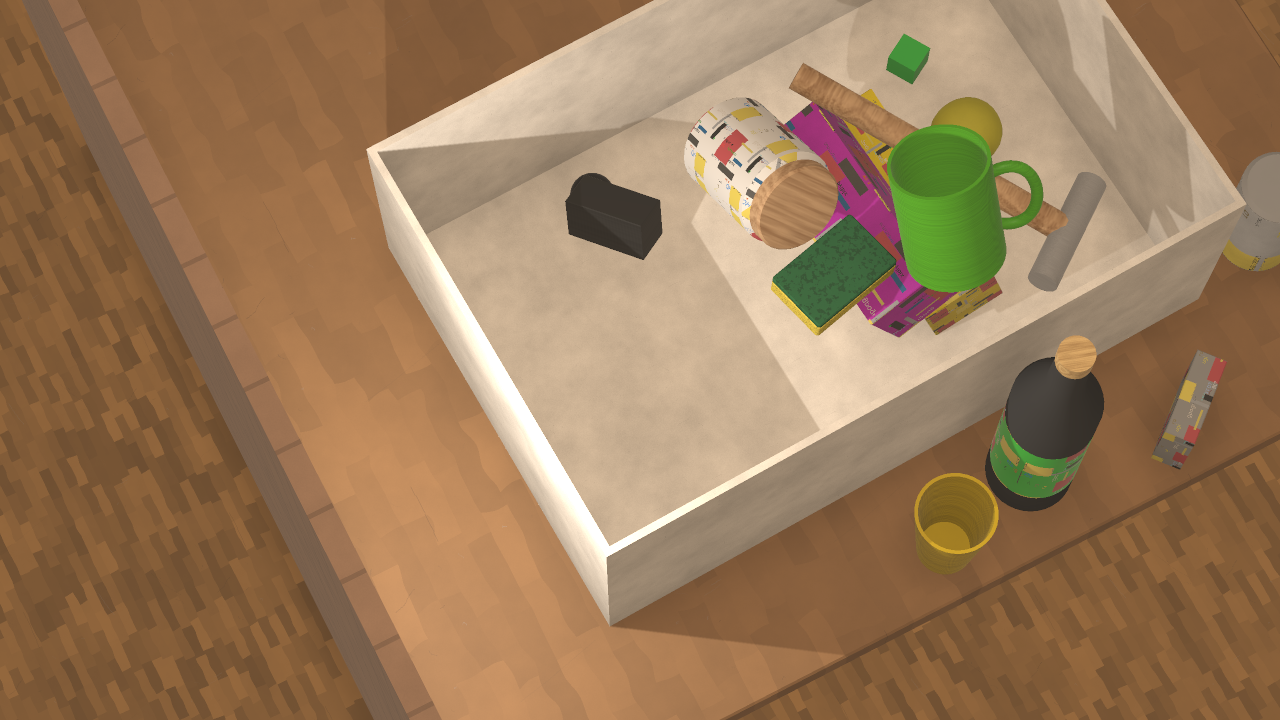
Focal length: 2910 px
quick q: the sponge at (833, 274) under 100 centimetres from the cam? No.
The bottle at (1046, 428) — depth? Roughly is fine. Don't use digits. Two hundred thirty-three centimetres.
Tell me the distance between the camera and the cup at (953, 521). Roughly is fine. Don't use digits. Two hundred fifty centimetres.
Can you measure the sponge at (833, 274) to the cup at (953, 521)? Roughly is fine. Don't use digits. Twenty-six centimetres.
distance camera the hammer at (1010, 196)
Roughly is fine. Don't use digits. Two hundred forty-seven centimetres.
Would you say pixel (203, 688) or pixel (1195, 404) is farther from the camera? Pixel (203, 688).
